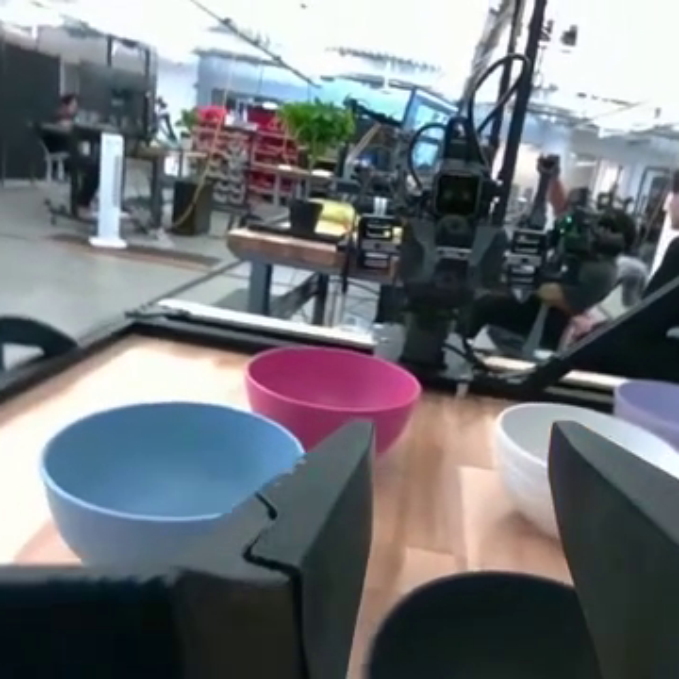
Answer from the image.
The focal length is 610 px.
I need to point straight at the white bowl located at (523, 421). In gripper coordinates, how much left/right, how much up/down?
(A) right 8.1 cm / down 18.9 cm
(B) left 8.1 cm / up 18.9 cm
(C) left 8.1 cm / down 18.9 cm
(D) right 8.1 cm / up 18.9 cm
A
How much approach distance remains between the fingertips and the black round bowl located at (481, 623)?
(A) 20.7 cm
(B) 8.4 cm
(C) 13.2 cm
C
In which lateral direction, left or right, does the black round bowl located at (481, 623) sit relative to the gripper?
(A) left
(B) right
B
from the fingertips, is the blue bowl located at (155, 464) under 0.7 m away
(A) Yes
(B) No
A
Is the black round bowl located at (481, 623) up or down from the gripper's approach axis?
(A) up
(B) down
B
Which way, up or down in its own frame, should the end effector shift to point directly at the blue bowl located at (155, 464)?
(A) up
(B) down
B
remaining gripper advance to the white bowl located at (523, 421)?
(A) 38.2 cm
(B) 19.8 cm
A
